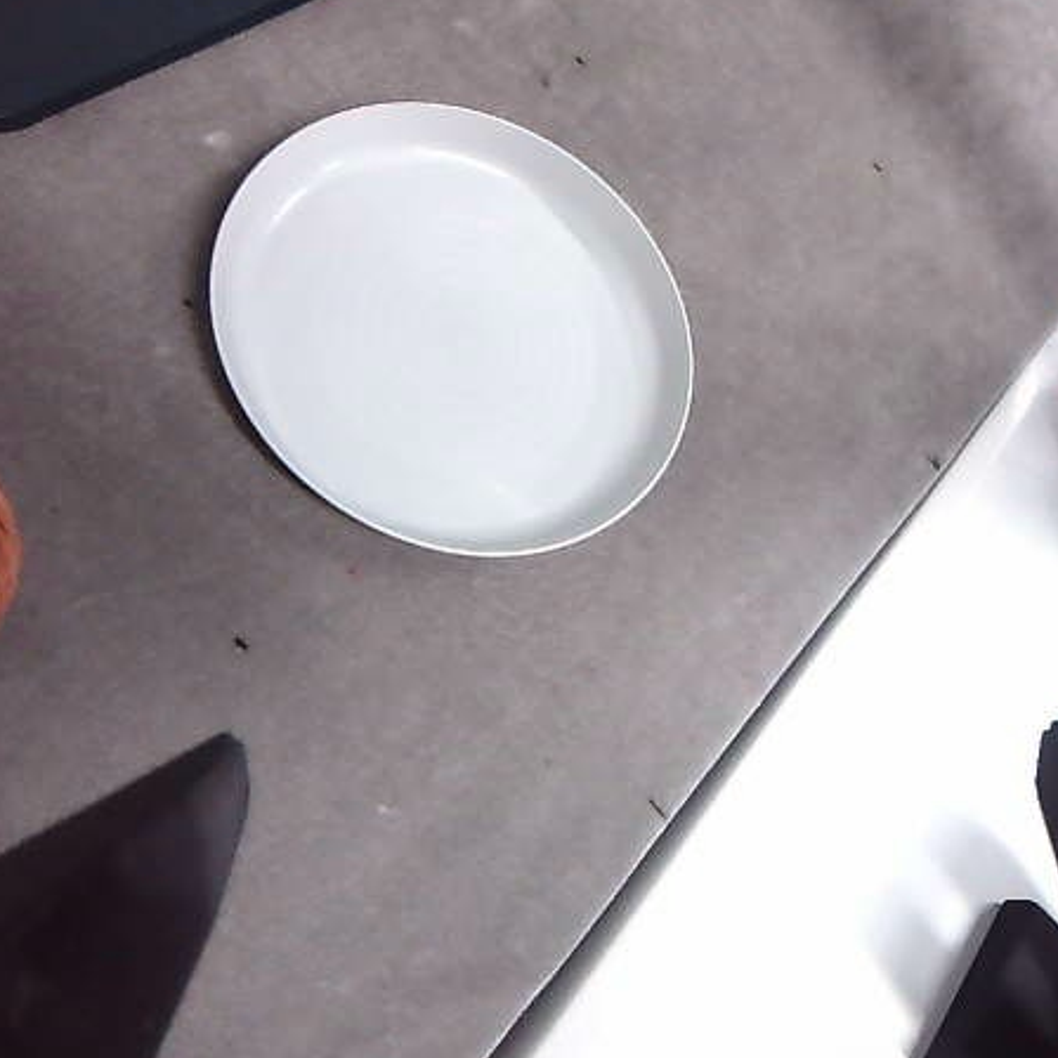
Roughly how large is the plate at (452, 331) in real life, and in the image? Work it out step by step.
Actual size ≈ 18.8 cm
Edges: (235, 199), (669, 459)
Size in the image = sqrt((669 - 235)^2 + (459 - 199)^2) = 506 px
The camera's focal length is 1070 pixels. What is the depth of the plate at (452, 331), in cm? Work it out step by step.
Depth = focal length * actual size / size in the image = 1070 * 18.8 / 506 = 39.8 cm
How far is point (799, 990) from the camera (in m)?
0.403
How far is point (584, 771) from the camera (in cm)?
39.3
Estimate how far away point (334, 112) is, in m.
0.431
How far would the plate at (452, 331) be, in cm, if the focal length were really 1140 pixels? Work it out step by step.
Depth = focal length * actual size / size in the image = 1140 * 18.8 / 506 = 42.4 cm
